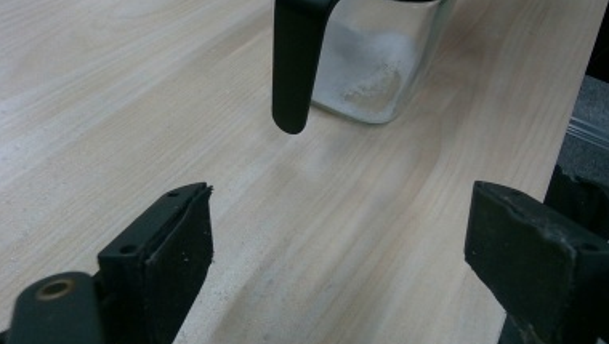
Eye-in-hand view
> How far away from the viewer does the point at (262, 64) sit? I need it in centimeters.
20.1 cm.
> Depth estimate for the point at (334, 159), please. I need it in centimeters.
16.5 cm.
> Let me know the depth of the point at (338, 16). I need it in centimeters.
13.1 cm.
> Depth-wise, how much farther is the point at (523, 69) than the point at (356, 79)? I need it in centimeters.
6.0 cm.
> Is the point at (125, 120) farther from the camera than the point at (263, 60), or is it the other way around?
The point at (263, 60).
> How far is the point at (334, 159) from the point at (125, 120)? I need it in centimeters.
10.3 cm.
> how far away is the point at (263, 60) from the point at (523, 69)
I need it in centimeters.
16.2 cm.
